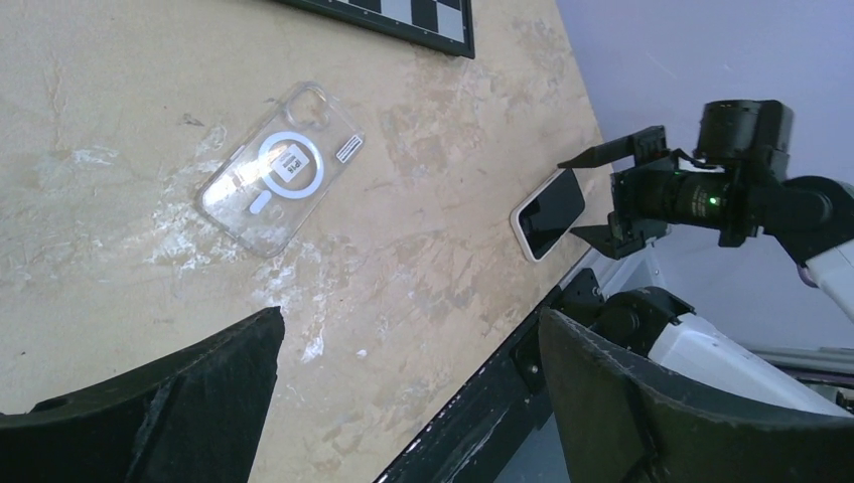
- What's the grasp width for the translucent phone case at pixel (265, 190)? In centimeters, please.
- 7.6 cm
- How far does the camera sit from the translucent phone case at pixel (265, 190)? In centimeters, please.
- 34.8 cm or so.
